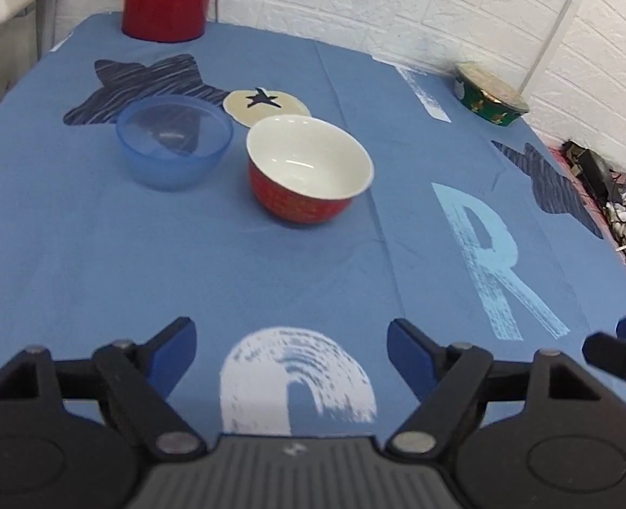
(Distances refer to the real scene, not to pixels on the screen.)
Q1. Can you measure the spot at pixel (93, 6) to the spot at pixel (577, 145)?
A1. Close to 114.7 centimeters.

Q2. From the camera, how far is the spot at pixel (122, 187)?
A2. The camera is 30.7 centimeters from the spot at pixel (122, 187).

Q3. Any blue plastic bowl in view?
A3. Yes.

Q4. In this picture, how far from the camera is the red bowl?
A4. I'd say 36.8 centimeters.

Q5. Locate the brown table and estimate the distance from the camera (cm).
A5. The camera can't see the brown table from here.

